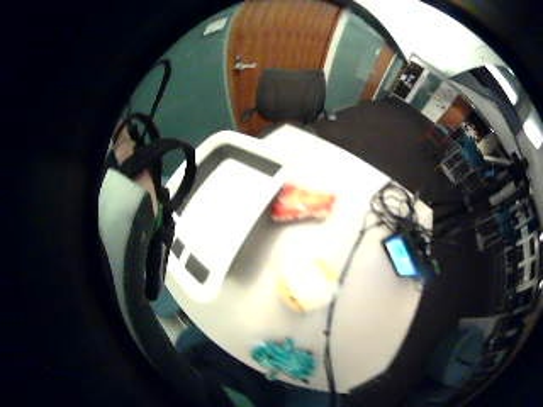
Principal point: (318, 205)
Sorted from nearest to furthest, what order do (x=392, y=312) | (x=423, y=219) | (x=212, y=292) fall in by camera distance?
1. (x=212, y=292)
2. (x=392, y=312)
3. (x=423, y=219)

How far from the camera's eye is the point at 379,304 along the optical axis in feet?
0.899

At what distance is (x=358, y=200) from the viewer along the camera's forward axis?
403mm

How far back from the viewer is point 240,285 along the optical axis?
0.270m

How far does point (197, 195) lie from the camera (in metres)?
0.268

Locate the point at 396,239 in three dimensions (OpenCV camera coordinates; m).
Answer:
(0.181, 0.081, 0.284)

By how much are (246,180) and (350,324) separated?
0.446 metres

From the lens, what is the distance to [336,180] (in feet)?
1.414

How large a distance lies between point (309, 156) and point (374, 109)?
3.484ft

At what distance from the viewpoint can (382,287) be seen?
295 millimetres

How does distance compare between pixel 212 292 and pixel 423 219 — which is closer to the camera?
pixel 212 292

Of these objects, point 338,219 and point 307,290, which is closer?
point 307,290

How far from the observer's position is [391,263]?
1.060 ft

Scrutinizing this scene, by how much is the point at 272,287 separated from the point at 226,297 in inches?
5.30

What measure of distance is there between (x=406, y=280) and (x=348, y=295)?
173 millimetres

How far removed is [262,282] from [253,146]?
0.326 meters

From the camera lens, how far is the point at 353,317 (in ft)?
0.851

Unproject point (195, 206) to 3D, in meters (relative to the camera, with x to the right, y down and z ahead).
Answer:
(-0.306, 0.002, 0.258)

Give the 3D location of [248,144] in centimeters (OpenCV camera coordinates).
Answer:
(-16.8, -14.6, 28.8)

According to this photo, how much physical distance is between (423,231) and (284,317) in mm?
455

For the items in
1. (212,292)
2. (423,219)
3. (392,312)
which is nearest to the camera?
(212,292)

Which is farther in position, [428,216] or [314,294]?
[428,216]

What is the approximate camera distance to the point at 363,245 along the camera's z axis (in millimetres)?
346
